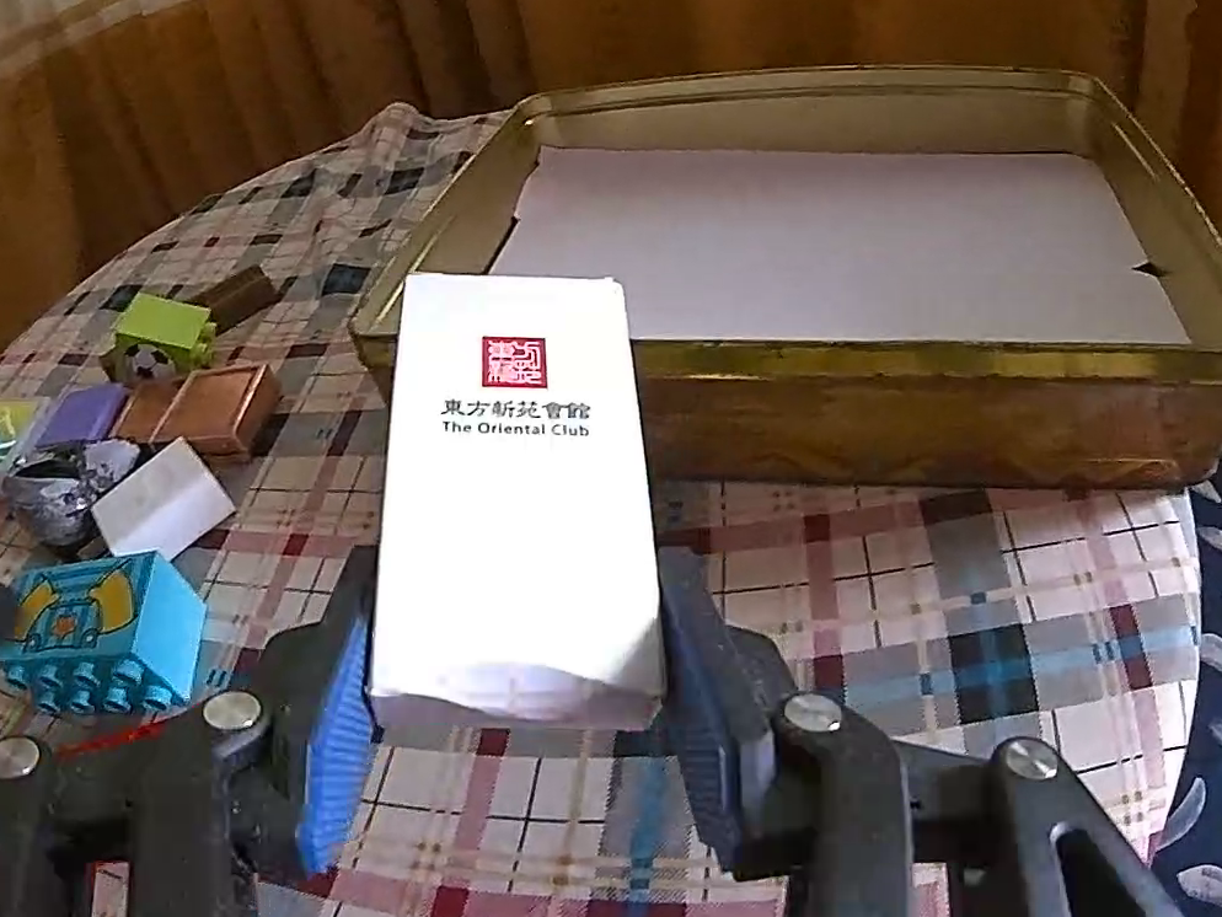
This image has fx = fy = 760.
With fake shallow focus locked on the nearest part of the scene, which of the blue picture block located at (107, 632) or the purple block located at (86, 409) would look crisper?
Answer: the blue picture block
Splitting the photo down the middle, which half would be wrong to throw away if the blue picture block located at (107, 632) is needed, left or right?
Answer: left
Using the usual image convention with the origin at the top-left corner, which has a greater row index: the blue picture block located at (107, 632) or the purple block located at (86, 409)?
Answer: the blue picture block
